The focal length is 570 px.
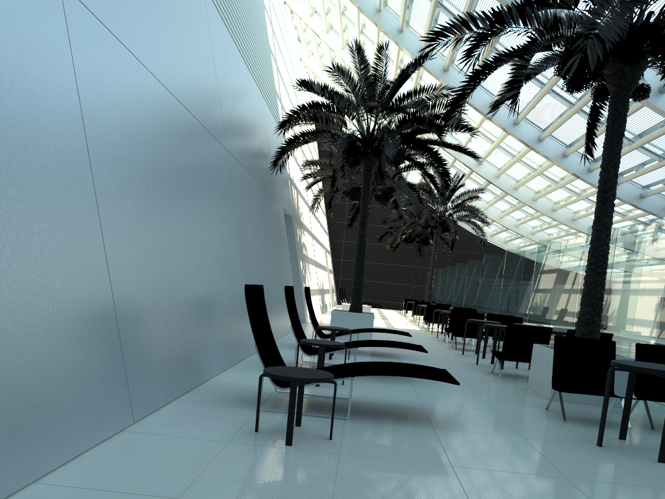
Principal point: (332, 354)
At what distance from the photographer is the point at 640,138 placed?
50.9 ft

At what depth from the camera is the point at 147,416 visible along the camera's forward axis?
4.68m

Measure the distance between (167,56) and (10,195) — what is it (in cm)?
411

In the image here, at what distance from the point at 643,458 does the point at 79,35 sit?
5662 millimetres

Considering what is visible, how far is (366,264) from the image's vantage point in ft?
124

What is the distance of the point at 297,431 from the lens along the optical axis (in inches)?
183

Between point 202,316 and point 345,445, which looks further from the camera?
point 202,316

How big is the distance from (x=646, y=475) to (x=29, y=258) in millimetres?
4536

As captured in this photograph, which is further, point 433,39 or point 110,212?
point 433,39

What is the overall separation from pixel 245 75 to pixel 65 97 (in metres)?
8.68

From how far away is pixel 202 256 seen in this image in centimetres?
693

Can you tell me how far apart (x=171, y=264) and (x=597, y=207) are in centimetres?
560

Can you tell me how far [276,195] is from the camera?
14340mm

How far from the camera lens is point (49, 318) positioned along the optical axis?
11.2 feet

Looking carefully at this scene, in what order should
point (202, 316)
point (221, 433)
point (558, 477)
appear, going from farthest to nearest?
point (202, 316) > point (221, 433) > point (558, 477)

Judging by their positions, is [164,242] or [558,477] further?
[164,242]

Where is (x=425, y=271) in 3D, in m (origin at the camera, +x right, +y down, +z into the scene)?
(6.15, -5.51, 37.60)

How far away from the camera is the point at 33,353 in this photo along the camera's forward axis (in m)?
3.22

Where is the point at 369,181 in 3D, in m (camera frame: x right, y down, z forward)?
(0.87, -4.05, 13.23)

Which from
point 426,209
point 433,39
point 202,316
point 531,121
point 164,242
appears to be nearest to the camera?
point 164,242

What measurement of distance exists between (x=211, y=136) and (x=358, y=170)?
35.1 feet

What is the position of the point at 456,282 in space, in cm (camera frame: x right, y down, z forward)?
(523, -304, 2395)

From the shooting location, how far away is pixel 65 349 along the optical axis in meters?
3.57
